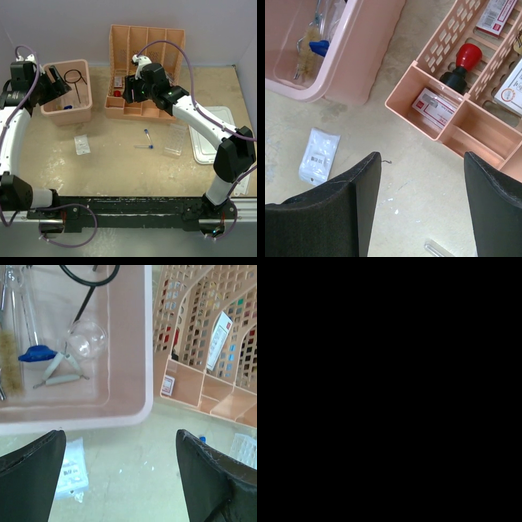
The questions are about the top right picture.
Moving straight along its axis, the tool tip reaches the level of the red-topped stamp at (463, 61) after 209 mm.
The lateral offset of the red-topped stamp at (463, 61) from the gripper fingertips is 59 mm right.
